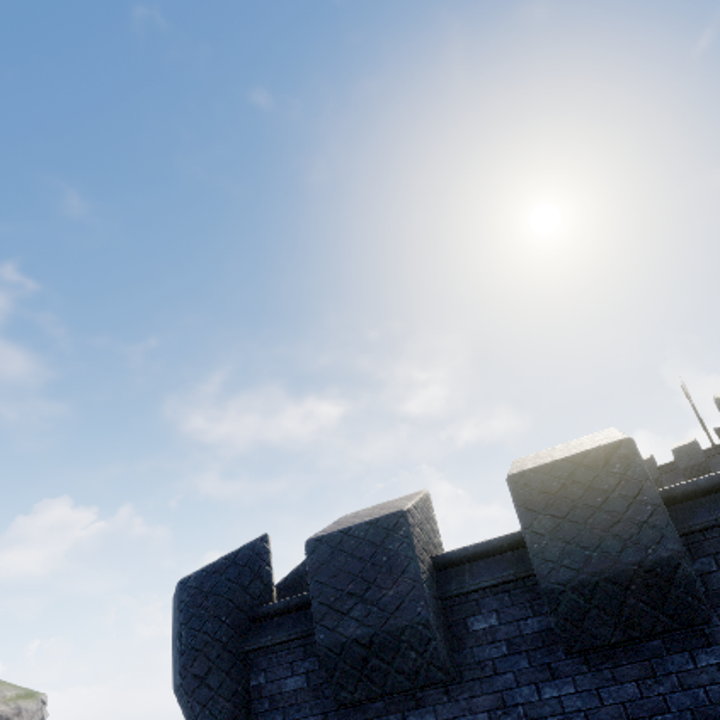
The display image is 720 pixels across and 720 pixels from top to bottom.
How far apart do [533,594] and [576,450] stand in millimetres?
1624

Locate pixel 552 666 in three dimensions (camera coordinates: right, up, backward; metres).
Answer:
(1.96, -3.15, -5.29)

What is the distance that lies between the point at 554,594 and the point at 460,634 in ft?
4.12

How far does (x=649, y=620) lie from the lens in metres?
4.84

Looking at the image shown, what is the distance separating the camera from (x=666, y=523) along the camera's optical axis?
4947 millimetres

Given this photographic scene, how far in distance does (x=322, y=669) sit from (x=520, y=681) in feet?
7.58

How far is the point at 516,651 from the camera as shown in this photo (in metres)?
5.49

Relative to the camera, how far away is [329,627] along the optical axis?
19.5ft

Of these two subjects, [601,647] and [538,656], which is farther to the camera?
[538,656]

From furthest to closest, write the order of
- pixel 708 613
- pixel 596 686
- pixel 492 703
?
pixel 492 703 > pixel 596 686 > pixel 708 613

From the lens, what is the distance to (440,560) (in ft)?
20.5

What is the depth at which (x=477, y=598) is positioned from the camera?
19.3ft

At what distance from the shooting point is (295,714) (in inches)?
244

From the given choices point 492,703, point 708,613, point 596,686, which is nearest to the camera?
point 708,613

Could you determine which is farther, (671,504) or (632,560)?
(671,504)

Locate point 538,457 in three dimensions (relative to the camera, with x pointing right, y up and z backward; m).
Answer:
(2.16, -1.20, -6.38)

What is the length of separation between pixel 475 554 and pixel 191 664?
3700 millimetres

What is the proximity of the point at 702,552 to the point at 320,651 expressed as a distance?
4.12 m

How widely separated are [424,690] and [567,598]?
6.35 feet

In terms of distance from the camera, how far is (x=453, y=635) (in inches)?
229

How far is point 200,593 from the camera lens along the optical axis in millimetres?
7006

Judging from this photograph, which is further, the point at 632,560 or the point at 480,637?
the point at 480,637

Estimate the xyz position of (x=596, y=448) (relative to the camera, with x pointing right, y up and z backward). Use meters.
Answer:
(2.48, -0.96, -5.52)
